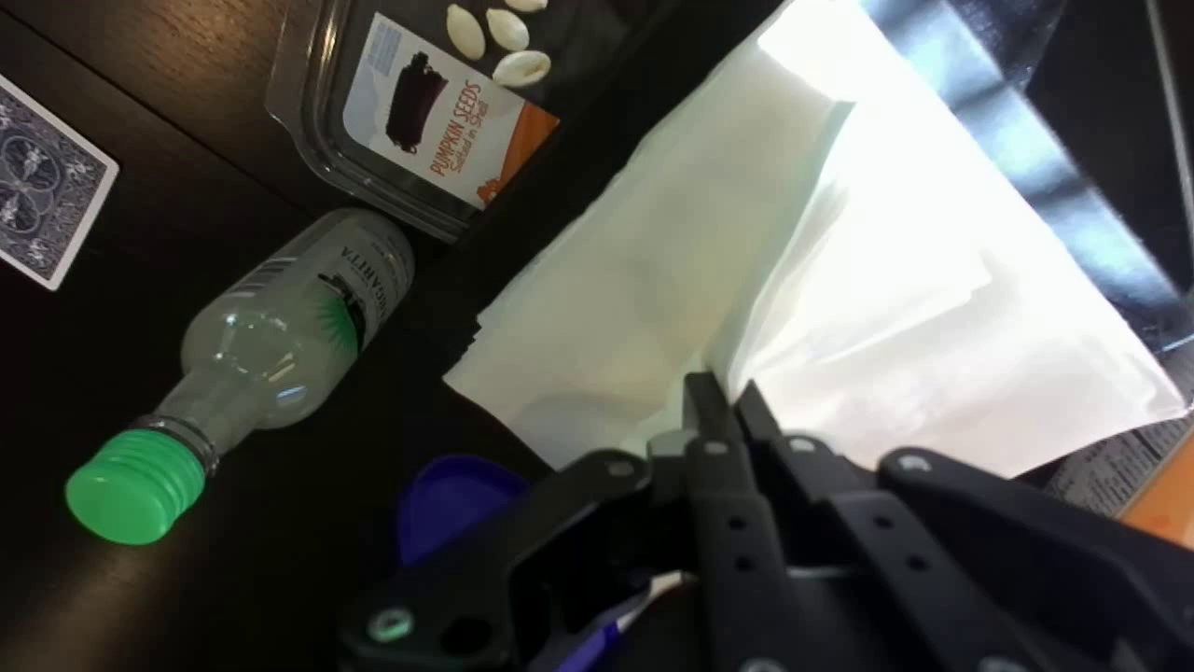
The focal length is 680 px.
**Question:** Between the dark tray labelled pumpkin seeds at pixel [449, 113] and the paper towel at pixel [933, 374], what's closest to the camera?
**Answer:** The paper towel.

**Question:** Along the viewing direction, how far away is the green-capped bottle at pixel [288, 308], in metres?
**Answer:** 0.220 metres.

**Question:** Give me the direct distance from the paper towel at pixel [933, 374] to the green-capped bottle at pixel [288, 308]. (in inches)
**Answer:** 7.8 inches.

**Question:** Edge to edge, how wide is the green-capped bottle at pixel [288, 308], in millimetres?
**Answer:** 42 millimetres.

